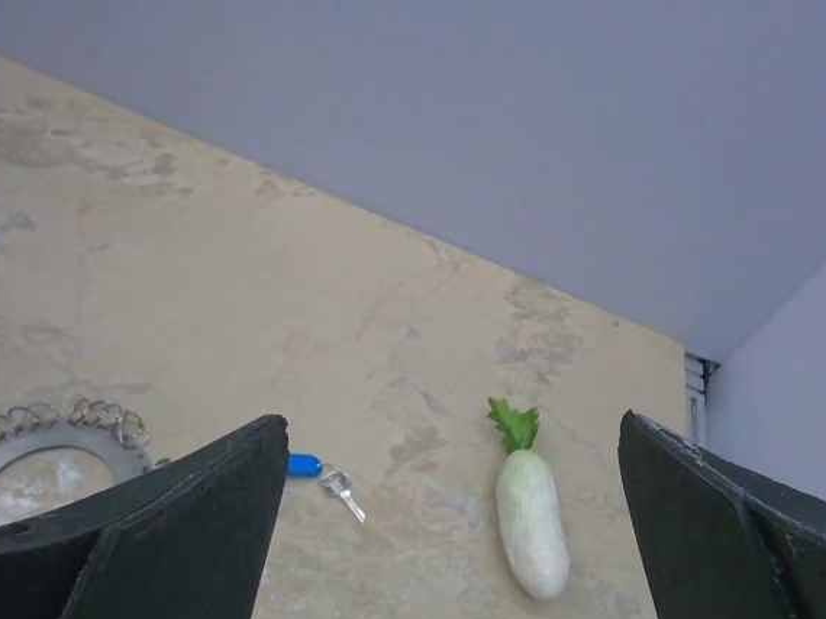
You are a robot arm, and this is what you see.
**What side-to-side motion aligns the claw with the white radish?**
From here, 62 mm right.

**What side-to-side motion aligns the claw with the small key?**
From here, 103 mm left.

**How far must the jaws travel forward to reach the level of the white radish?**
About 142 mm, forward only.

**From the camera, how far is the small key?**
497 mm from the camera.

